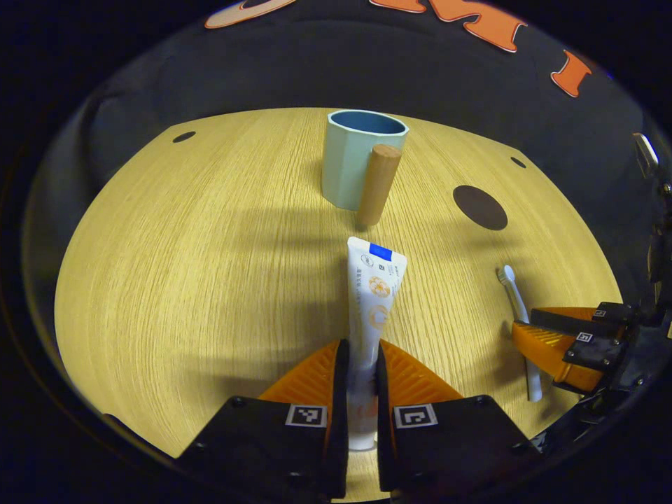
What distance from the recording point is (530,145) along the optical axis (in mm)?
443

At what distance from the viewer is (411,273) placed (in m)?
0.194

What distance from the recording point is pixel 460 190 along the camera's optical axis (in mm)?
282

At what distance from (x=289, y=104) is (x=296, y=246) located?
48.8cm

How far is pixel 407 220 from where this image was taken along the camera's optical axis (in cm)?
23.5

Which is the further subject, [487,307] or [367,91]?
[367,91]

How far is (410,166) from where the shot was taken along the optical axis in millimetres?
303

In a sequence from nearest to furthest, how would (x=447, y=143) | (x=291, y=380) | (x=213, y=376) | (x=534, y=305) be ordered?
(x=291, y=380) < (x=213, y=376) < (x=534, y=305) < (x=447, y=143)

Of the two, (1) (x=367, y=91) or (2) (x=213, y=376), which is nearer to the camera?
(2) (x=213, y=376)

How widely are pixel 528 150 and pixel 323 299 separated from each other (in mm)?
838

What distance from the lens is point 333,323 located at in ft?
0.536

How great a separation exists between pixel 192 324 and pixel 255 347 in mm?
63

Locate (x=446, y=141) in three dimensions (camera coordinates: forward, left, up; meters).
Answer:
(0.395, -0.235, 0.284)

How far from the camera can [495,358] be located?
14.4 centimetres

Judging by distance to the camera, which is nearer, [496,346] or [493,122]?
[496,346]

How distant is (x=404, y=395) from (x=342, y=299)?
0.353 feet

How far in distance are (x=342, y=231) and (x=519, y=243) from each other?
24.6 cm

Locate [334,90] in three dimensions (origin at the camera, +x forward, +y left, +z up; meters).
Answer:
(0.410, 0.018, 0.445)

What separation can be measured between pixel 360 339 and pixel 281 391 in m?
0.055

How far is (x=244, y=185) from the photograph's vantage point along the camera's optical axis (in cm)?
25.6

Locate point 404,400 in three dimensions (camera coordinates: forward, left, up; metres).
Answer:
(0.071, -0.027, -0.071)

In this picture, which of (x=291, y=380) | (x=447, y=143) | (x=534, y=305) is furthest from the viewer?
(x=447, y=143)

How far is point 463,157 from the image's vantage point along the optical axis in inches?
14.04
